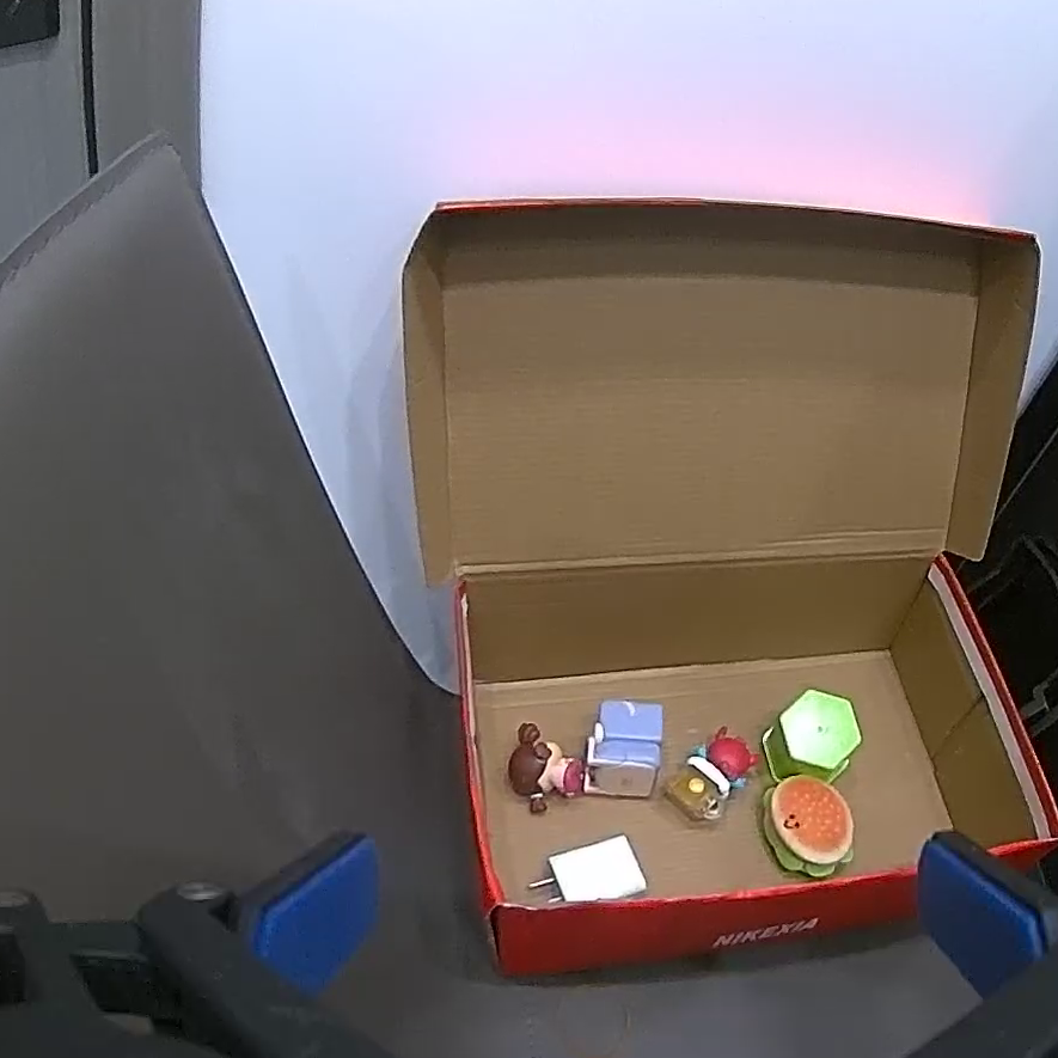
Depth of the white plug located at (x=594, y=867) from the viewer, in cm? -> 49.1 cm
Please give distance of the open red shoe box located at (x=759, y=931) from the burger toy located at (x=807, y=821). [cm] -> 8.2 cm
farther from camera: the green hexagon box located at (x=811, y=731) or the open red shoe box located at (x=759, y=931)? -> the green hexagon box
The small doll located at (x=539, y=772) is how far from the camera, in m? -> 0.516 m
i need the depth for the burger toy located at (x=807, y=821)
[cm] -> 51.6 cm
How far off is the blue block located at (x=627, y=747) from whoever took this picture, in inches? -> 20.5 in
